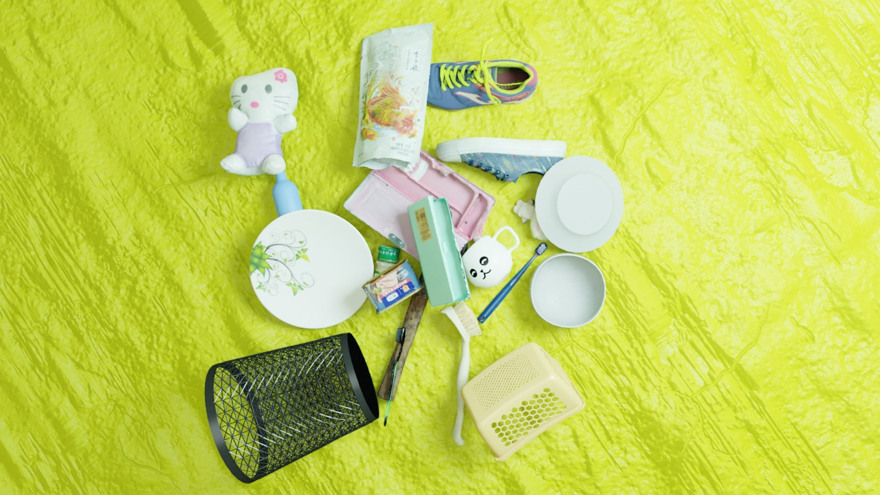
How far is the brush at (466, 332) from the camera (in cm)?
116.3
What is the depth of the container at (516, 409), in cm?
111.9
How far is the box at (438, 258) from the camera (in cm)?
108.3
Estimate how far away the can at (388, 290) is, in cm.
113.4
